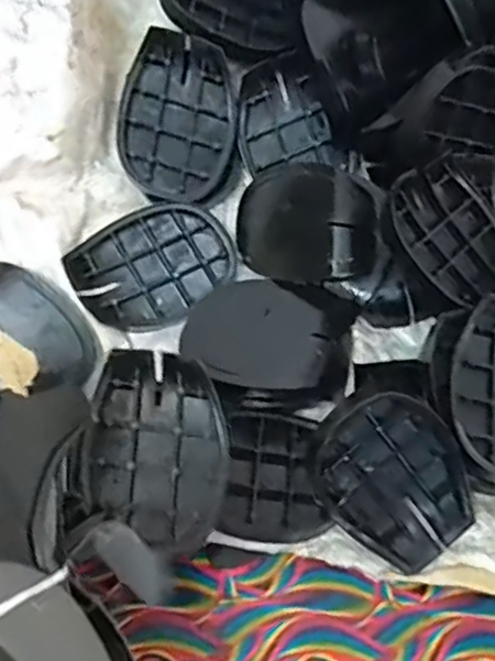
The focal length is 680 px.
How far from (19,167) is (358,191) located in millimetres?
257

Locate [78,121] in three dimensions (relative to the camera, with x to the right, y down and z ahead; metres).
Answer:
(-0.132, -0.163, 0.545)

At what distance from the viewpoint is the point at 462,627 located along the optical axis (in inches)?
16.62

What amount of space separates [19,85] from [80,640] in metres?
0.385

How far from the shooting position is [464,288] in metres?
0.481

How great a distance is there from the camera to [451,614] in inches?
16.79

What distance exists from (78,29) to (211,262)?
0.651ft

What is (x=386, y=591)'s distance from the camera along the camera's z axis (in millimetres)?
435

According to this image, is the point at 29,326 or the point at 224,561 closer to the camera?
the point at 224,561

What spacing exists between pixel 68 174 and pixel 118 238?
6.5 cm

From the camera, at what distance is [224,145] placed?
548 millimetres

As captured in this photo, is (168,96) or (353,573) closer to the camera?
(353,573)

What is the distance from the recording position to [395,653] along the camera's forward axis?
0.415 m

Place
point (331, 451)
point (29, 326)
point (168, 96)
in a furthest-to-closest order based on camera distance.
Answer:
point (168, 96), point (29, 326), point (331, 451)

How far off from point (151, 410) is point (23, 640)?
15.8cm

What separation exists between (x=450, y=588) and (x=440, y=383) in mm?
133

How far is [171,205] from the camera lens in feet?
1.789

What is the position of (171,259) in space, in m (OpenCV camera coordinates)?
(-0.061, -0.057, 0.551)

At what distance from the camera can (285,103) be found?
1.852 feet

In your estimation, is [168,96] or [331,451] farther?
[168,96]

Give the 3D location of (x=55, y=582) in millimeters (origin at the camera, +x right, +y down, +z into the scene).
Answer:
(-94, 124, 338)

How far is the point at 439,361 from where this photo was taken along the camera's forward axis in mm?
474

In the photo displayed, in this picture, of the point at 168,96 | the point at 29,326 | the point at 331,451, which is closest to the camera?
the point at 331,451
